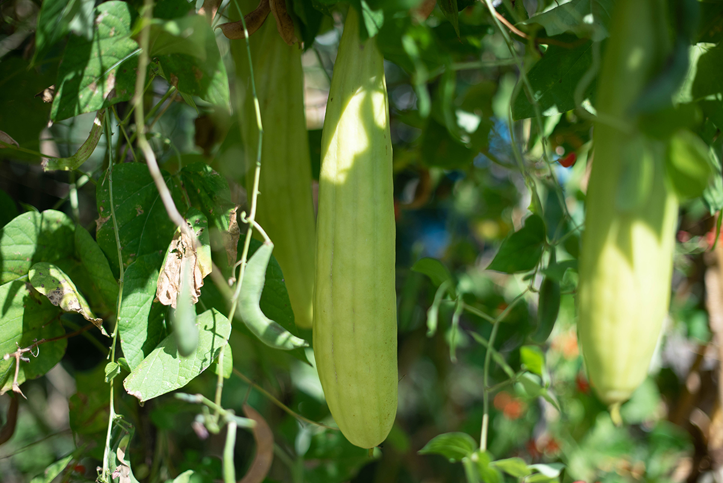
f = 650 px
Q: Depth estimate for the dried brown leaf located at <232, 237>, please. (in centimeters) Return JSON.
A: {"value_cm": 53.7}
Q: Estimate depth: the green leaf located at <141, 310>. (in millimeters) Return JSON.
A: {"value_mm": 526}
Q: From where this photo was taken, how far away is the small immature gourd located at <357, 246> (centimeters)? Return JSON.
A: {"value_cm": 49.9}
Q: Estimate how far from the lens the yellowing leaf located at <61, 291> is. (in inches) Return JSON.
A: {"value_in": 20.8}
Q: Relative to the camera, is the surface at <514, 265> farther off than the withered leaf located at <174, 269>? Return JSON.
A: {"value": true}
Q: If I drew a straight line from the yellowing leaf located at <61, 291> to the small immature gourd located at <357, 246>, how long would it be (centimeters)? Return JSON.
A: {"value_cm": 24.5}
